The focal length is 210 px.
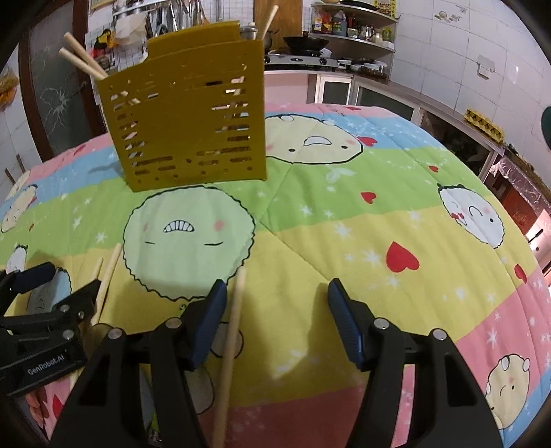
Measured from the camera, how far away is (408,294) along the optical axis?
11.4cm

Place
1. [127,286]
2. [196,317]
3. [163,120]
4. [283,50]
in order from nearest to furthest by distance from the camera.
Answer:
1. [196,317]
2. [127,286]
3. [163,120]
4. [283,50]

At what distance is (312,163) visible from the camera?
21.2 centimetres

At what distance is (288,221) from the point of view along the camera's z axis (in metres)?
0.16

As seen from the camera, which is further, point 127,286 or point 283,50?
point 283,50

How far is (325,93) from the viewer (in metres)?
1.18

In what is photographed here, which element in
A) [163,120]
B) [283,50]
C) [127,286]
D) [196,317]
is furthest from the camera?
[283,50]

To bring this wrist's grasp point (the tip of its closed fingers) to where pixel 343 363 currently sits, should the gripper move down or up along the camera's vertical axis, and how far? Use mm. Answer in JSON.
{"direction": "down", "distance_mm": 37}

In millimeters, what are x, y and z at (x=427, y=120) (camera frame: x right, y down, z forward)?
(885, -622, 893)

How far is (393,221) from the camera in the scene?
0.505ft

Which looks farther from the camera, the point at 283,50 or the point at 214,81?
the point at 283,50

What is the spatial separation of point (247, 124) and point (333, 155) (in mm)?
106

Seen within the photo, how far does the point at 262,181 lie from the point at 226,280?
0.10 metres

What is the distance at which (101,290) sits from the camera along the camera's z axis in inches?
4.32

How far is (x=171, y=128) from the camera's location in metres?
0.15

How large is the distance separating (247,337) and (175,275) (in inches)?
2.50

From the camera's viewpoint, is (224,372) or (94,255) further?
(94,255)

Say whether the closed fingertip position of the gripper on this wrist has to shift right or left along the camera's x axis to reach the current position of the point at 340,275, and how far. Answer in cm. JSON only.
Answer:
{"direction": "right", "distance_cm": 3.9}

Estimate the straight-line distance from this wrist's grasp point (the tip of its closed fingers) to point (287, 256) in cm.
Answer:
2.1

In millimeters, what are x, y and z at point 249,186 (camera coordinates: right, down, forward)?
(-24, -37, 192)

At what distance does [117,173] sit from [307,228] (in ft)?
0.81

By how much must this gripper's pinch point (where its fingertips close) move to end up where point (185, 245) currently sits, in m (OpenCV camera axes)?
(-0.067, -0.023, 0.014)

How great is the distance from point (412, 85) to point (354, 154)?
1.80m

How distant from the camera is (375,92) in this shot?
106.8 cm

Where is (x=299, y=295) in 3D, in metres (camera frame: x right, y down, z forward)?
(0.014, 0.041, 0.121)

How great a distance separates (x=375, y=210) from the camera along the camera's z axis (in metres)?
0.16

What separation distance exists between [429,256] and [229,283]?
0.15 m
